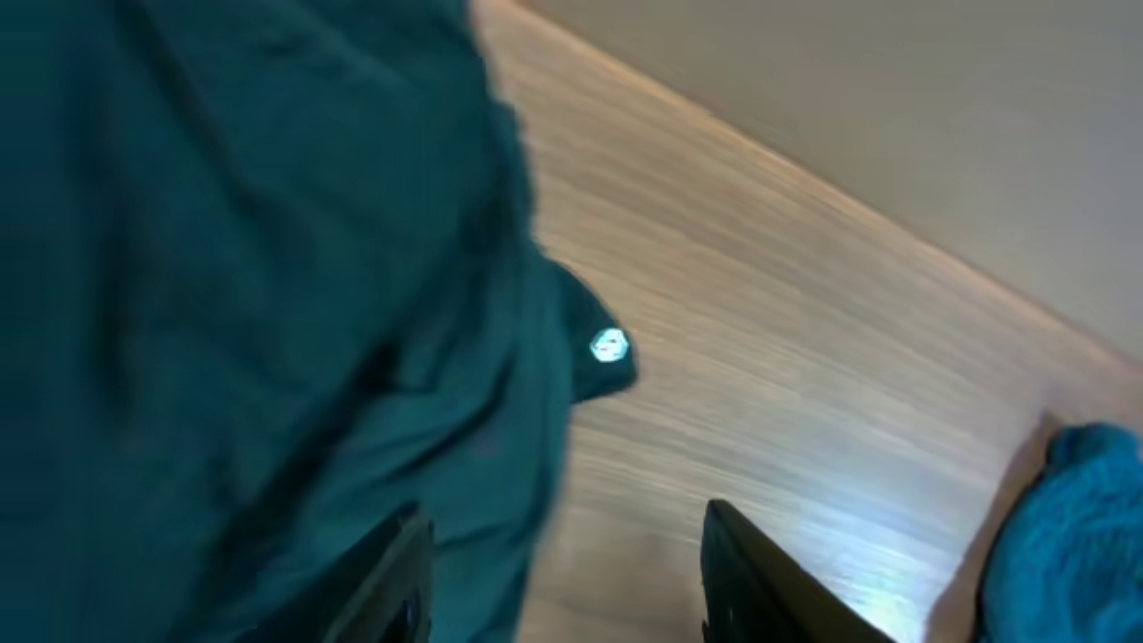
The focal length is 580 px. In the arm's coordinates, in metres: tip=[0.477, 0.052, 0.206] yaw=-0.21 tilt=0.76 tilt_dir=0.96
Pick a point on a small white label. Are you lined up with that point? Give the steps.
Small white label: at (609, 345)
Going straight down, the gripper lands at: (436, 484)
Error right in the image ≈ 0.095 m
Error up in the image ≈ 0.073 m
Image right, in the arm's axes = (cos(yaw), sin(yaw)) = (cos(-0.21), sin(-0.21)) = (0.978, -0.208)
Image up, in the arm's axes = (-sin(yaw), cos(yaw)) = (0.208, 0.978)
Move = error right × image right + error up × image up = 0.095 × (0.978, -0.208) + 0.073 × (0.208, 0.978) = (0.108, 0.052) m
New position = tip + move = (0.477, 0.052) + (0.108, 0.052) = (0.585, 0.104) m
Length of the move = √(0.108² + 0.052²) = 0.120 m
Lined up (within 0.02 m)? 0.120 ≥ 0.02, so no
